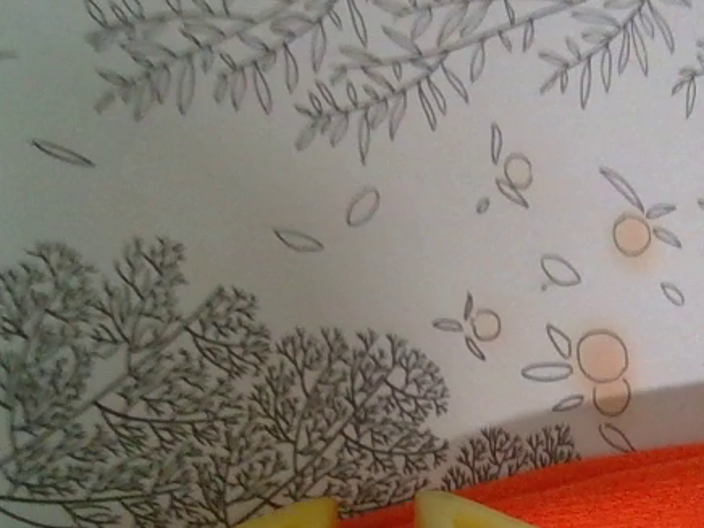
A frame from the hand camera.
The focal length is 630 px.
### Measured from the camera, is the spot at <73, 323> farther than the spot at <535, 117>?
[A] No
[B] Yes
[A] No

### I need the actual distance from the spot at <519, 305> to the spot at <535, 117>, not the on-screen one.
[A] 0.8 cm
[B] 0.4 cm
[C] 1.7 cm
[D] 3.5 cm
[D] 3.5 cm

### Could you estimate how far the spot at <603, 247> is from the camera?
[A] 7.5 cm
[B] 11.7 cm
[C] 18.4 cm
[B] 11.7 cm

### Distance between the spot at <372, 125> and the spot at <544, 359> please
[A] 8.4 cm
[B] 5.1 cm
[B] 5.1 cm

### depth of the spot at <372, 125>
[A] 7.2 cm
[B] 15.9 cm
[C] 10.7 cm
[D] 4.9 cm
[C] 10.7 cm

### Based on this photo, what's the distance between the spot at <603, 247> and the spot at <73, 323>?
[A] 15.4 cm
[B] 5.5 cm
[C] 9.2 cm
[C] 9.2 cm

